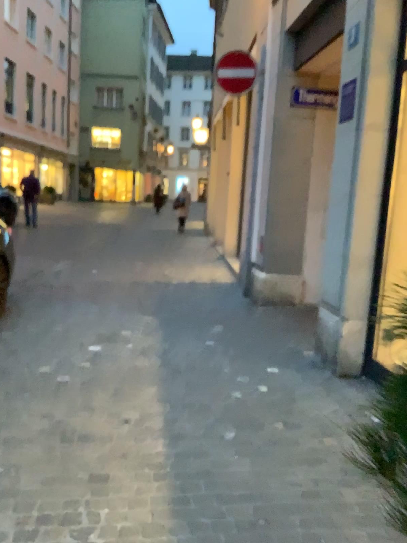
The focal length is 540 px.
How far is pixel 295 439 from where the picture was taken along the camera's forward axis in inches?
114

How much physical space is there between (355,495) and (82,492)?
46.6 inches

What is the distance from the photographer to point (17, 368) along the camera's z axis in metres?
3.80

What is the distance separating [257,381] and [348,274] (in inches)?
40.0

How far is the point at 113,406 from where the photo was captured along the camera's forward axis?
3.23 metres

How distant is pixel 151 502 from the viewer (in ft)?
7.38

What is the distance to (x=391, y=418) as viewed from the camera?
2.26 feet

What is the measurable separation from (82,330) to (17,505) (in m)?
2.62

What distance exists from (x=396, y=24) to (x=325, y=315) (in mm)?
2147

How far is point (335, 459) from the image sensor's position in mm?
2724

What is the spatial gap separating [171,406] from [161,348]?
114 cm

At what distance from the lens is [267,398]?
3.44 meters

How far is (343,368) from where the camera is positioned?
12.2 ft

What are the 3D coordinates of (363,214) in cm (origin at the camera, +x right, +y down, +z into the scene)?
(112, -40, 383)

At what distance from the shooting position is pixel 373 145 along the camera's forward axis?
3.76 meters

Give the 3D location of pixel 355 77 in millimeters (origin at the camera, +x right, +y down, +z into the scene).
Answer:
(1056, -1342, 3811)

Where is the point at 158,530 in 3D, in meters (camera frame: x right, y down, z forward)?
(-0.17, 0.99, 2.07)
